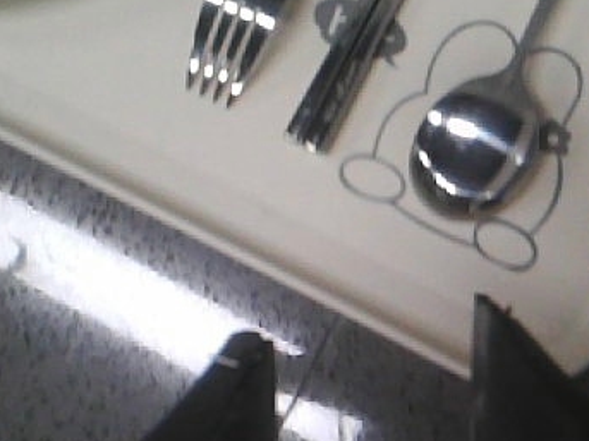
If you cut out the fork @ (249,6) and the spoon @ (479,144) and pasted them in a row keeping their left-to-right order, which would be leftmost, the fork @ (249,6) or the spoon @ (479,144)?
the fork
If the screen darkens row by row starting at the bottom, which of the spoon @ (479,144) or the fork @ (249,6) goes dark first?
the spoon
After a quarter turn clockwise of the image, which of the fork @ (249,6) or the spoon @ (479,144) lies closer to the right edge?
the fork
Sweeping the fork @ (249,6) away from the spoon @ (479,144) means moving it which way in the image, left or right?
left
